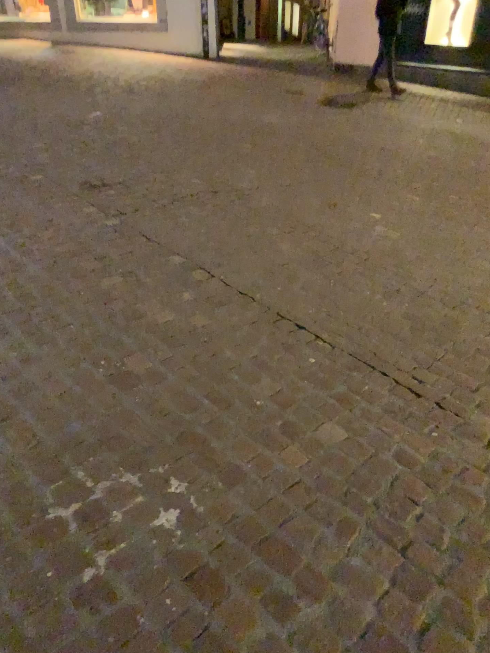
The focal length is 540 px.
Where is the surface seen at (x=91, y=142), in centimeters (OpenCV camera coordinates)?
(-132, -158, 461)

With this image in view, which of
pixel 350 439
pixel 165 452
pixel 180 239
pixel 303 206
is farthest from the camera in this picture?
pixel 303 206

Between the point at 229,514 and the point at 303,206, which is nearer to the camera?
the point at 229,514

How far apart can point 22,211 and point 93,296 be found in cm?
119

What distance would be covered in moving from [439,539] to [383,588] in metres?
0.26

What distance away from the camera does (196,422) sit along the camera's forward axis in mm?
1885

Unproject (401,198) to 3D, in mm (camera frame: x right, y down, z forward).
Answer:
(1286, -1050, 4439)

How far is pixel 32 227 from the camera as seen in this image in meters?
3.17

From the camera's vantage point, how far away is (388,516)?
1.61 m

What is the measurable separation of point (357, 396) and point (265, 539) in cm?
79

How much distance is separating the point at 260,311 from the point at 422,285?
1.04 meters

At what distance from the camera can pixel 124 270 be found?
280 cm

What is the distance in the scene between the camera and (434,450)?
1875mm

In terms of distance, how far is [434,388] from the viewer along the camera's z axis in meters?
2.19

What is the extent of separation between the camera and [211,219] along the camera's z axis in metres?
3.57

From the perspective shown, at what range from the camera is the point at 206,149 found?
15.9 feet

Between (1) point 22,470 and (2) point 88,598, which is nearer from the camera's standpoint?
(2) point 88,598

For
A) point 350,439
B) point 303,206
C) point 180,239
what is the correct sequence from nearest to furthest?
1. point 350,439
2. point 180,239
3. point 303,206

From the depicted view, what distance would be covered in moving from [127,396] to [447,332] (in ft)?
5.12

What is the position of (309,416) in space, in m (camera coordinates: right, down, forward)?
(0.23, 0.33, 1.97)

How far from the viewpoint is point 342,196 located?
14.3 ft

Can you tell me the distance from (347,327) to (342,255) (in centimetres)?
89

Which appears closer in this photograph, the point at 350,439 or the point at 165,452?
the point at 165,452
